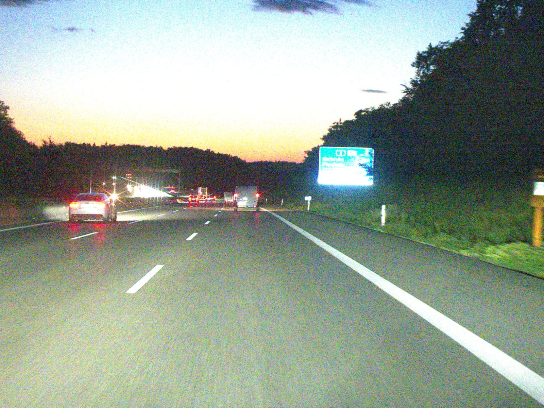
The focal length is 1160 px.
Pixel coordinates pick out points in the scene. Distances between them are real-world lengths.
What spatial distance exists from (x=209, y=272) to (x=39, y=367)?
1138cm

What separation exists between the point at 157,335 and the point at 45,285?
6124mm

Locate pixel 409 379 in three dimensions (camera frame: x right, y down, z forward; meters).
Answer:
(1.10, 1.40, 9.34)

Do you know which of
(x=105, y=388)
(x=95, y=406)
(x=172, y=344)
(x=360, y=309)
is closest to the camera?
(x=95, y=406)

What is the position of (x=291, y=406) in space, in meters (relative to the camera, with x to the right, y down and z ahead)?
(0.13, 1.40, 8.14)

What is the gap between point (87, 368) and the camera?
31.6 ft

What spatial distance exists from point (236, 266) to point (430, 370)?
12762 mm

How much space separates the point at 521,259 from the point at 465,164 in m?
34.5

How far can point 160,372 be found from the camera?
9.59 m

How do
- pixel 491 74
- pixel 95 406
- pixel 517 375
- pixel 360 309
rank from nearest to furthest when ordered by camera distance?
pixel 95 406 < pixel 517 375 < pixel 360 309 < pixel 491 74

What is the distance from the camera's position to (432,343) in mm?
11452

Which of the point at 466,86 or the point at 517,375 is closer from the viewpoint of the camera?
the point at 517,375

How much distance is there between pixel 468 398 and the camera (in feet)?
28.3

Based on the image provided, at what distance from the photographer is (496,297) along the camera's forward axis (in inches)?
648

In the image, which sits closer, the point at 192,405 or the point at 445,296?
the point at 192,405

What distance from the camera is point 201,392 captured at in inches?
340

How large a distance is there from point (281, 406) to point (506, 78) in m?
42.2

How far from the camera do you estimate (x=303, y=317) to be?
1368cm

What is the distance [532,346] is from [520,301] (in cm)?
453

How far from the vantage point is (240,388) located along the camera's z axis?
8.96 meters

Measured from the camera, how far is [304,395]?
849 centimetres

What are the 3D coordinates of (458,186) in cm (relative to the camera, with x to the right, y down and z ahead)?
(924, -86, 5770)

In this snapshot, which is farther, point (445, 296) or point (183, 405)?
point (445, 296)
